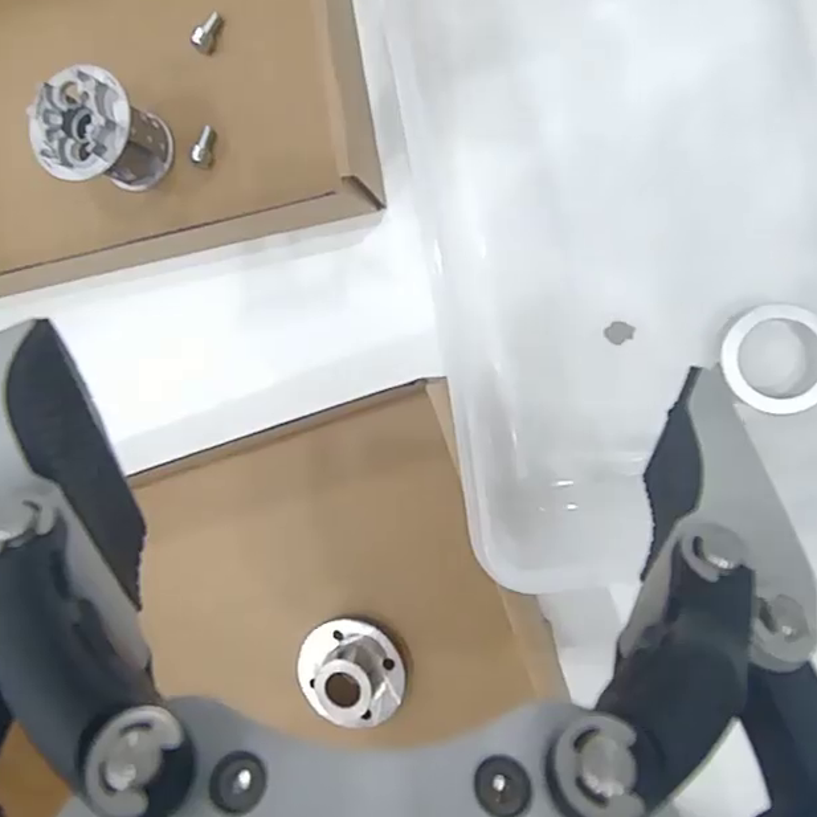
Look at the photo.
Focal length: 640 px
From this photo, how wide is the hub at (354, 672) (meters)?
It's about 0.054 m across.

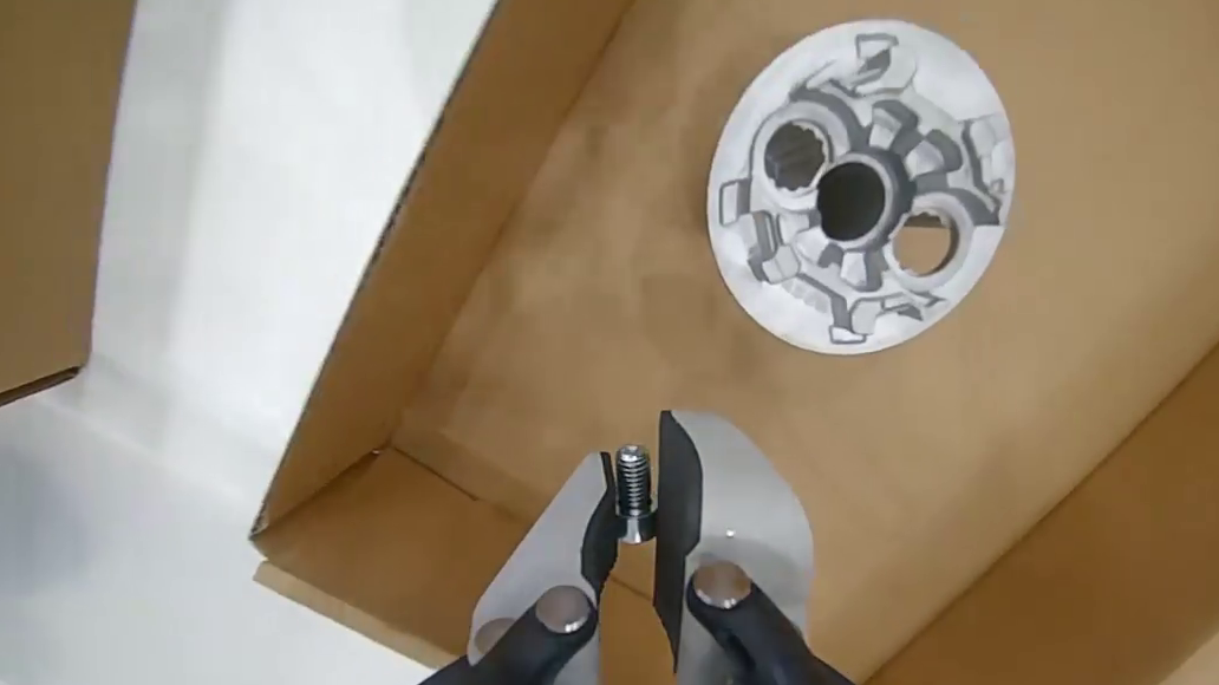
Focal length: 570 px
From this photo, how wide is the round toothed metal hub at (861, 187) (meters)?
It's about 0.058 m across.

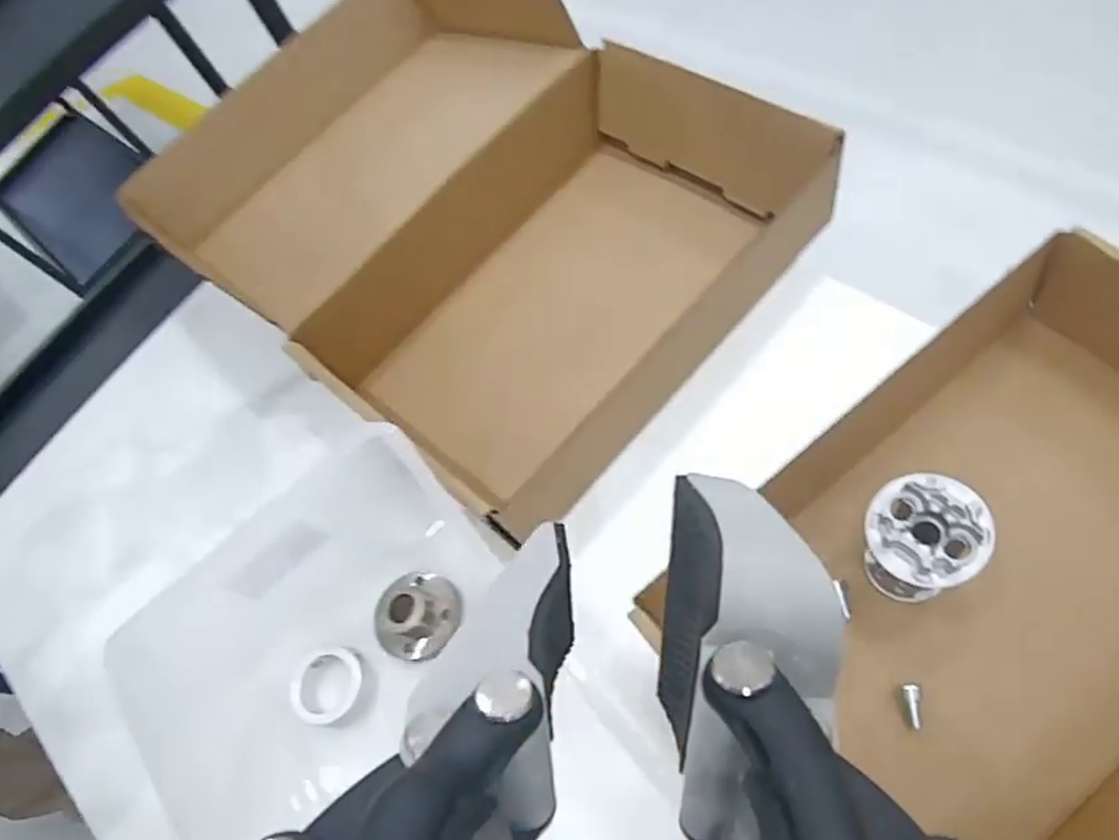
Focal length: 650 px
From this photo, how wide is the metal spool at (930, 537) (meters)?
It's about 0.059 m across.

